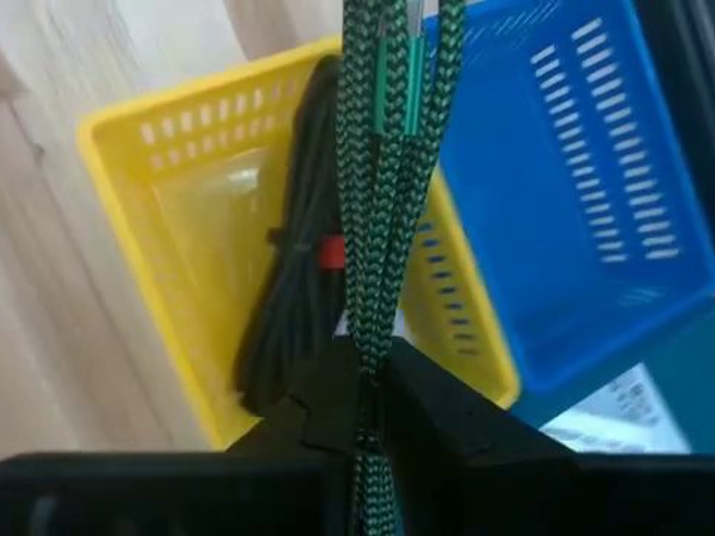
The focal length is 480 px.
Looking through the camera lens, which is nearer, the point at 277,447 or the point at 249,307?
the point at 277,447

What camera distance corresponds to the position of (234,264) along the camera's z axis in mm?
212

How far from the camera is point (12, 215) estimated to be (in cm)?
18.4

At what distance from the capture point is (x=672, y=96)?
0.970 feet

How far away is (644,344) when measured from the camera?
0.700 feet

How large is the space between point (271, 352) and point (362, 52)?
0.12m

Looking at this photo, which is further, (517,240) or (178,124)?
(517,240)

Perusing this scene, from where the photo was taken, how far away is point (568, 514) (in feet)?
0.13

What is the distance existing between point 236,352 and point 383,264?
0.13 metres

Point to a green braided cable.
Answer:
[368, 177]

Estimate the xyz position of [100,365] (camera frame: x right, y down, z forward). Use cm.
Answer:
(-10.7, 4.1, 19.4)

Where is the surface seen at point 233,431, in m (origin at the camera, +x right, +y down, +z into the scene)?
(-0.043, 0.057, 0.165)

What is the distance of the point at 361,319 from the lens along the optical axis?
0.09m

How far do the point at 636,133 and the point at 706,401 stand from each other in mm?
146

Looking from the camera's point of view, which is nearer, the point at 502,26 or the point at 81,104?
the point at 81,104

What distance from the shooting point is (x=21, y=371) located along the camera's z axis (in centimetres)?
18.4

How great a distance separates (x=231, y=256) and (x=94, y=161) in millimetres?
78

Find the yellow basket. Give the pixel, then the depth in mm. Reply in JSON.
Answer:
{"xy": [164, 224], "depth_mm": 200}

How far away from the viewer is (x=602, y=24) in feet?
0.74
